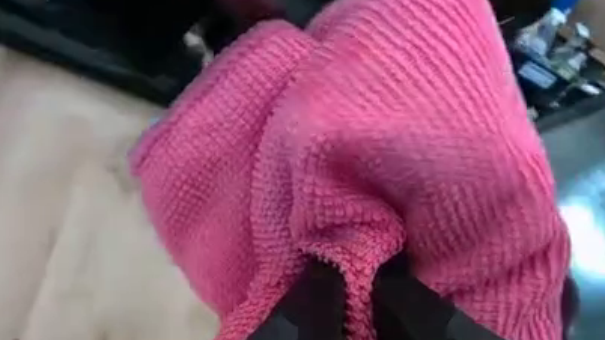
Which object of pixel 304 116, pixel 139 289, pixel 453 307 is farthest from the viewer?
pixel 139 289

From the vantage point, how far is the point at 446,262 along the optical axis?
9.3 cm

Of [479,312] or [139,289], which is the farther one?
[139,289]

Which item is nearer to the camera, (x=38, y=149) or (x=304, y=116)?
(x=304, y=116)

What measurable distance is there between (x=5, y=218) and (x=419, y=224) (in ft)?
0.965

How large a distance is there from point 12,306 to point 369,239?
24.9 cm

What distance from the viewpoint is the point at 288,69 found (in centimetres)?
10.4

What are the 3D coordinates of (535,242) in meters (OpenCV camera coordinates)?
(0.042, 0.013, 0.088)

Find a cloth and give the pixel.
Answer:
(355, 173)

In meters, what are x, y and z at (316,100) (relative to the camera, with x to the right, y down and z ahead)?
(0.003, -0.014, 0.096)

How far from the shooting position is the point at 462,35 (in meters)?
0.091

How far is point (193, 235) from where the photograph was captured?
0.111m

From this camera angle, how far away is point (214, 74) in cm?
11.1

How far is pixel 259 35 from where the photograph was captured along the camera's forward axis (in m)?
0.109

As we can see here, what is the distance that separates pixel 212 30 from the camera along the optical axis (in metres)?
0.128

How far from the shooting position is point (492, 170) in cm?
8.7

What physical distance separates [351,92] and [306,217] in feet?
0.083
